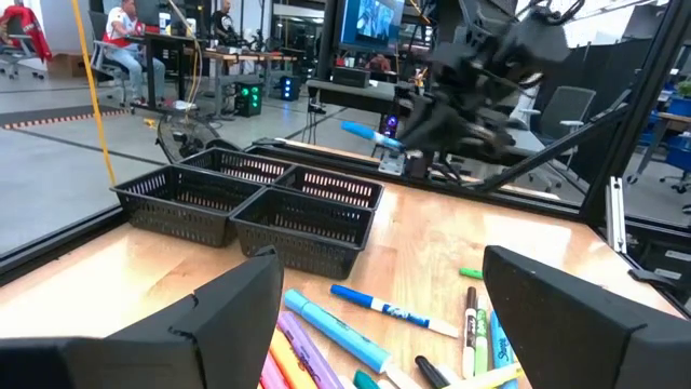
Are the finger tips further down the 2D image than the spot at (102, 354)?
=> No.
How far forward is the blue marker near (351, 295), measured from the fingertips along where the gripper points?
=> Close to 21.6 cm.
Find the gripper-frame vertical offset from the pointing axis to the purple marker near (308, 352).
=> In the gripper frame, the vertical correction needed to align with the purple marker near (308, 352) is 15.1 cm down.
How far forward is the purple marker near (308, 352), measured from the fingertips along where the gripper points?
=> Close to 11.9 cm.
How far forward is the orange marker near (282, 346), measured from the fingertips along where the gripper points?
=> Close to 12.3 cm.
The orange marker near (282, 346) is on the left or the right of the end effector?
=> Looks like left.
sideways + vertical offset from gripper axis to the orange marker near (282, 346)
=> To center the orange marker near (282, 346) on the tool axis, the gripper moves 6.3 cm left and 15.0 cm down.
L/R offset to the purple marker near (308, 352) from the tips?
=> 4.2 cm left to line up with the purple marker near (308, 352).
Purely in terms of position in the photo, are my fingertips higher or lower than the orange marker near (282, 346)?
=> The fingertips are higher in the photo.
